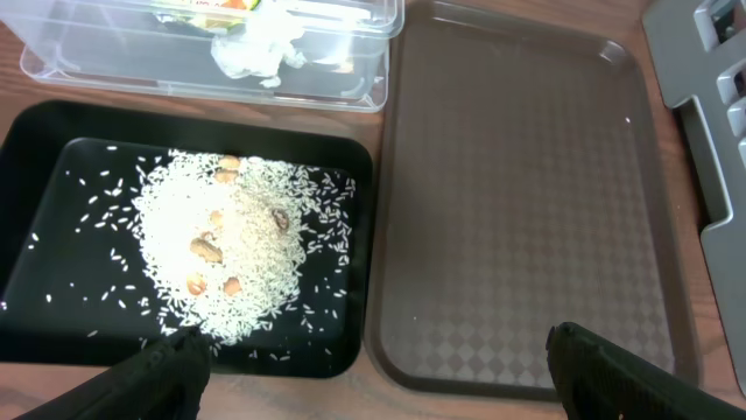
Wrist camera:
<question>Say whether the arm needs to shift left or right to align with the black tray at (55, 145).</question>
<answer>Left</answer>
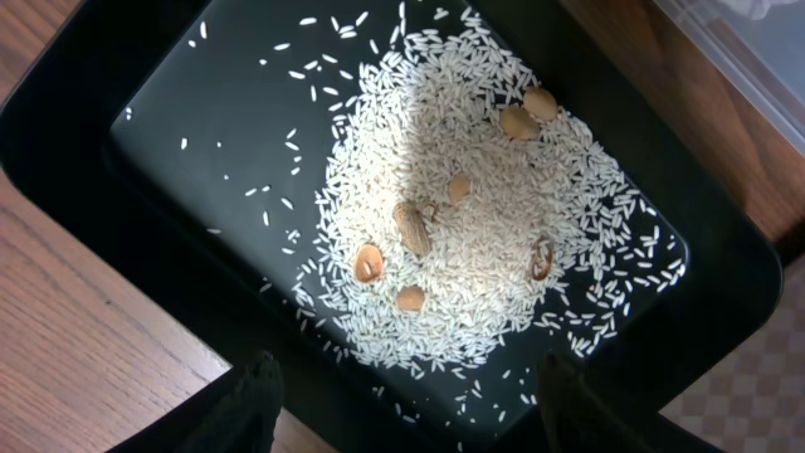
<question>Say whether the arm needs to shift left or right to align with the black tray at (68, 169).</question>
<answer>Left</answer>
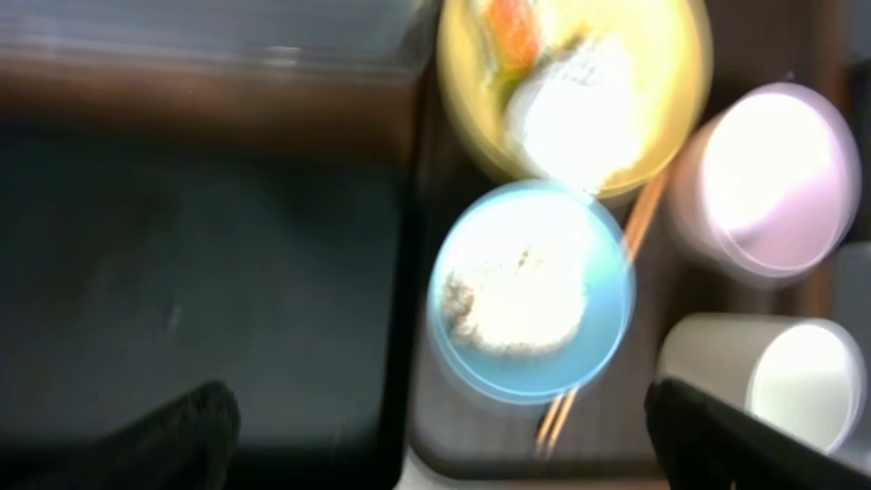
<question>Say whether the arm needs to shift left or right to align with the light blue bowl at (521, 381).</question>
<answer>Right</answer>
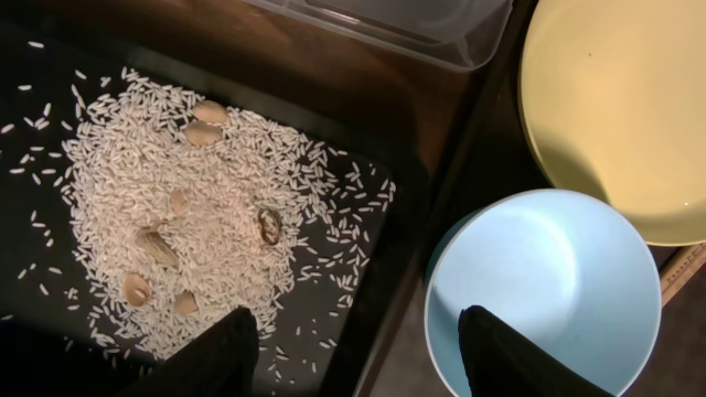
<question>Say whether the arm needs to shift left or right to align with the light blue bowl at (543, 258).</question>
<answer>Right</answer>
